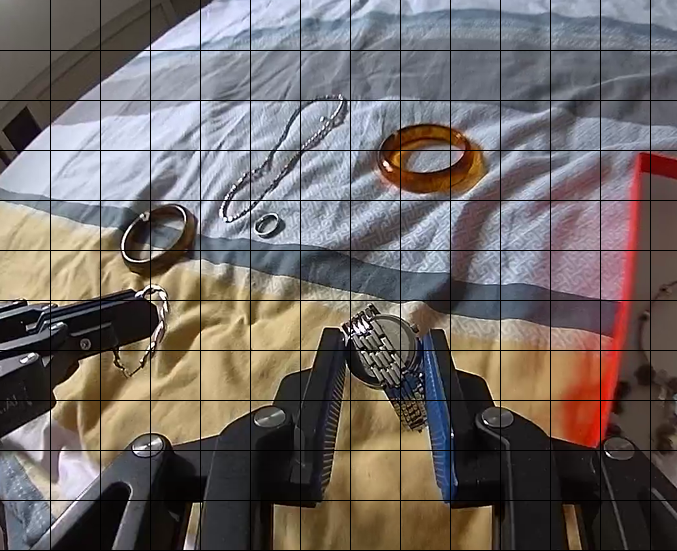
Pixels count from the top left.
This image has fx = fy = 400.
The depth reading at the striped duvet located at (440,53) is 15.4 in.
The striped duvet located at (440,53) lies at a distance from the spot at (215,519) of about 18.2 in.
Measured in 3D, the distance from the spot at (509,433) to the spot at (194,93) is 22.5 in.
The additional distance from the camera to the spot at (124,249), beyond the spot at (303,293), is 2.8 in.
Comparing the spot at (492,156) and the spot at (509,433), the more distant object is the spot at (492,156).
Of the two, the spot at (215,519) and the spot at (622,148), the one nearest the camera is the spot at (215,519).
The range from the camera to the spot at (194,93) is 19.7 in.
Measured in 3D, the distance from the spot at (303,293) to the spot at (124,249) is 7.4 in.
